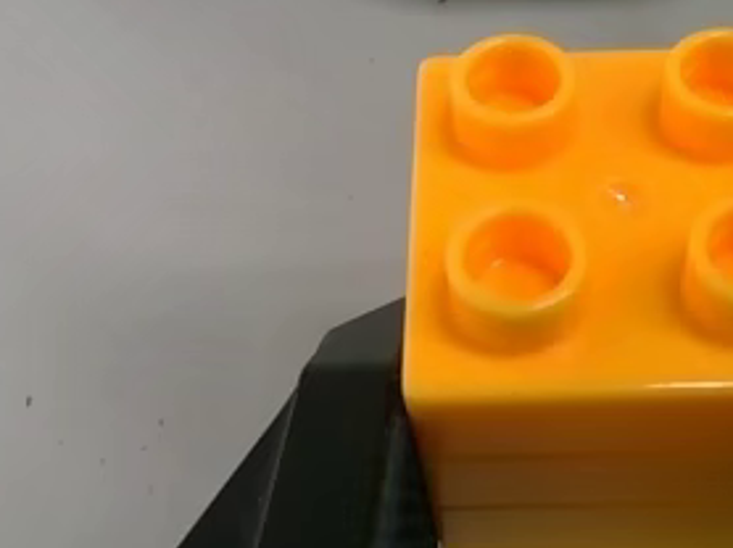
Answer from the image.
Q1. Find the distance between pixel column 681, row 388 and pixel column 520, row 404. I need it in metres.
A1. Roughly 0.011 metres in a straight line.

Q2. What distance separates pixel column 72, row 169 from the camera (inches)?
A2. The depth is 5.1 inches.

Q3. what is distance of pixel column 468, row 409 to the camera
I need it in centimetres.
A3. Depth: 7.1 centimetres.

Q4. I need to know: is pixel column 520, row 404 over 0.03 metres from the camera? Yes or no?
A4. Yes

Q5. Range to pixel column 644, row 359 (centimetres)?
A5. Estimated at 6.9 centimetres.

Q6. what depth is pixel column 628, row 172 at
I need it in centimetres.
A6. The camera is 7.8 centimetres from pixel column 628, row 172.

